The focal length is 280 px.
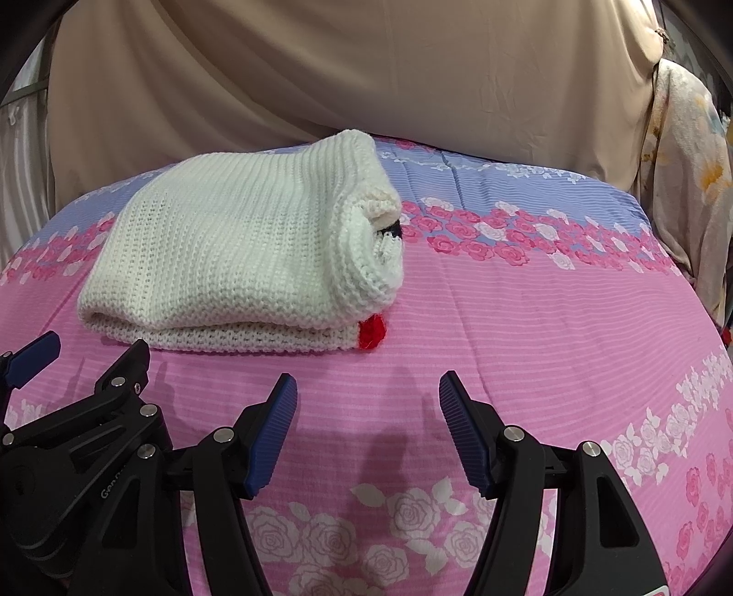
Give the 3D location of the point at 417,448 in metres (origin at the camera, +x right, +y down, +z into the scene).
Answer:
(0.024, 0.069, 0.128)

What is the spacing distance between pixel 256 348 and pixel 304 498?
85 mm

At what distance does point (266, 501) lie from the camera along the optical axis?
0.340 ft

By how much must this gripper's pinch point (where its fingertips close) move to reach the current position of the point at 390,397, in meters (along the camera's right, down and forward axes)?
(0.010, 0.011, 0.018)

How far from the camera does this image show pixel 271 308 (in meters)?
0.135

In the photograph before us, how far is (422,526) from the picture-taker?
10.1 centimetres

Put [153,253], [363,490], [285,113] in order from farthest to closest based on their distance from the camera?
[285,113] > [153,253] > [363,490]

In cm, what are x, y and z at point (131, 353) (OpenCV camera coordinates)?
(-11.8, 2.2, 10.4)

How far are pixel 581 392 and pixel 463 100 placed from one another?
491 mm

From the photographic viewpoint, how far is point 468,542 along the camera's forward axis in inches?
3.65

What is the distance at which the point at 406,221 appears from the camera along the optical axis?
279 millimetres

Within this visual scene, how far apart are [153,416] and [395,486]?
0.107 meters

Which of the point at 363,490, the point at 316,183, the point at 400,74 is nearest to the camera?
the point at 363,490

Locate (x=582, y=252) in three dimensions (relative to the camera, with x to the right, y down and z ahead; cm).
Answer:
(27.0, -7.1, 28.1)

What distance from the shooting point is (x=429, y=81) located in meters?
0.363

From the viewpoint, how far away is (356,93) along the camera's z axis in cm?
38.5

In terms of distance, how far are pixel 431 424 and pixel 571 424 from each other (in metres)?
0.094

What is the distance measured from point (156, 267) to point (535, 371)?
0.838 feet

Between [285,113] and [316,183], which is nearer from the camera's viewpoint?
[316,183]

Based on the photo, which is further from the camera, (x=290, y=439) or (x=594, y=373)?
(x=594, y=373)

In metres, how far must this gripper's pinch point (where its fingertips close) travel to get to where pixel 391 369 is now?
0.032

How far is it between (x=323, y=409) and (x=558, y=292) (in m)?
0.223

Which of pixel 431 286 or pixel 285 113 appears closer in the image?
pixel 431 286

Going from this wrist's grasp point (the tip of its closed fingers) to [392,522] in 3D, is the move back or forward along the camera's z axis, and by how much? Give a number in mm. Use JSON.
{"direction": "back", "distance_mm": 27}

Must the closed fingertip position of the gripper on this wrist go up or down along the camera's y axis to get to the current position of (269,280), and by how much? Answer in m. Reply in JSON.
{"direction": "up", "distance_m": 0.050}

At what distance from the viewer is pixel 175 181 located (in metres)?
0.173

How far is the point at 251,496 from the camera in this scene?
6.0cm
